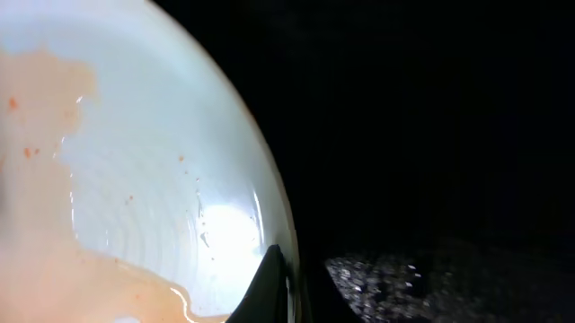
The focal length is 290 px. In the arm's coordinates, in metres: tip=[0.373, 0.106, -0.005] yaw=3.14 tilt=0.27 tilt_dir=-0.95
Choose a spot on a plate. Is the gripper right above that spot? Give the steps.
Plate: pixel (135, 134)
Spot straight below the gripper: (287, 256)
Offset right in the picture ≈ -0.052 m
Offset up in the picture ≈ 0.042 m
Picture right, in the arm's axes = (cos(yaw), sin(yaw)) = (cos(3.14), sin(3.14)) = (-1.000, 0.002)
Picture up, in the arm's axes = (-sin(yaw), cos(yaw)) = (-0.002, -1.000)
Move = offset right × picture right + offset up × picture up = -0.052 × (-1.000, 0.002) + 0.042 × (-0.002, -1.000) = (0.052, -0.042) m
Target = tip + move = (0.373, 0.106) + (0.052, -0.042) = (0.425, 0.064) m
Distance to move = √(0.052² + (-0.042)²) = 0.067 m
Lined up (within 0.02 m)? 0.067 ≥ 0.02, so no
